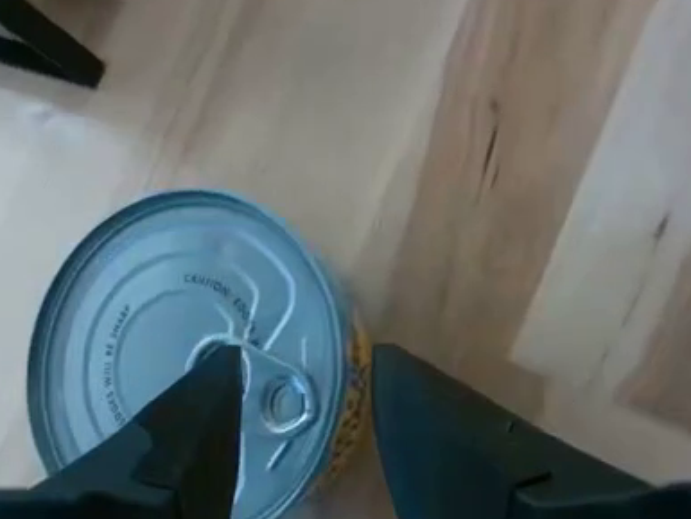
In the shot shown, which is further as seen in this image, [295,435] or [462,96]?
[462,96]

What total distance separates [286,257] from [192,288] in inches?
0.98

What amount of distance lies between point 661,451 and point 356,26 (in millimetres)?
133

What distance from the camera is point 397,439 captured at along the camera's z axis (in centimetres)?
9.3

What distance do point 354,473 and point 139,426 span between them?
0.292 feet

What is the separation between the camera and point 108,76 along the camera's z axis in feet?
0.65

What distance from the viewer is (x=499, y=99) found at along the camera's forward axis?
6.21 inches

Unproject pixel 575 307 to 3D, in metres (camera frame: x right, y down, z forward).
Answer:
(0.052, 0.011, 0.142)

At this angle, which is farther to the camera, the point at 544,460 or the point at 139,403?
the point at 139,403

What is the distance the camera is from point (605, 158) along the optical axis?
0.15 metres

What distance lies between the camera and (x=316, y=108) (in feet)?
0.56

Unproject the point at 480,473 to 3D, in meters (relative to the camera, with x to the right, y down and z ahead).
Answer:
(0.015, 0.024, 0.068)

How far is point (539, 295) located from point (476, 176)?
1.32 inches

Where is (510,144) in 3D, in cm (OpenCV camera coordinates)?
(4.1, -2.9, 15.4)

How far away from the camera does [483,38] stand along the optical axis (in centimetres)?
16.3

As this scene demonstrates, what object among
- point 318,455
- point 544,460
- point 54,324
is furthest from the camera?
point 54,324

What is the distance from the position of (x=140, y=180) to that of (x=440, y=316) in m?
0.10

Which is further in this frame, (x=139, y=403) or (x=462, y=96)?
(x=462, y=96)

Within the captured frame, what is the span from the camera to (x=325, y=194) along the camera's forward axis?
165mm

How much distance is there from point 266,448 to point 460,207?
3.04 inches

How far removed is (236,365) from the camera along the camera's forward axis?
0.304 feet

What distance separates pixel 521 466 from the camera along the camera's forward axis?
66 millimetres

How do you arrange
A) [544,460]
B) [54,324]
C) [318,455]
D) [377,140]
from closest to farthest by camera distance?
[544,460] < [318,455] < [54,324] < [377,140]
